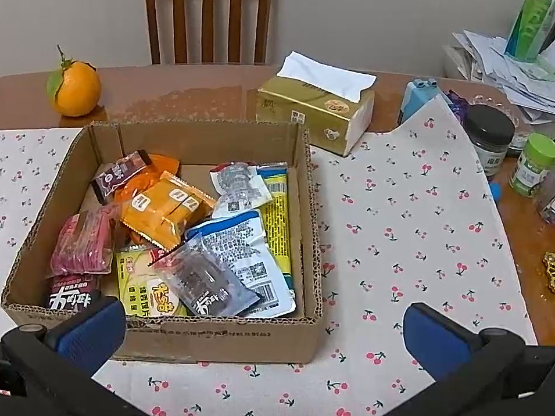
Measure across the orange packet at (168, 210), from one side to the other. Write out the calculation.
Real size ≈ 5.5 cm
Opposite edges: (146, 189), (186, 228)
Size in pixels = √((186 − 146)² + (228 − 189)²) = 56 px
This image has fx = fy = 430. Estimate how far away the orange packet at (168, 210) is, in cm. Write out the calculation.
Distance = focal length × real size ÷ size in pixels = 430 × 5.5 ÷ 56 = 42.2 cm
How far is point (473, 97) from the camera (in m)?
0.68
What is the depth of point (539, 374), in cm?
7.6
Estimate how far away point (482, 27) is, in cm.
125.4
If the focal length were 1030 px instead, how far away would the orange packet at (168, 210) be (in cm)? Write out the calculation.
Distance = focal length × real size ÷ size in pixels = 1030 × 5.5 ÷ 56 = 101.2 cm
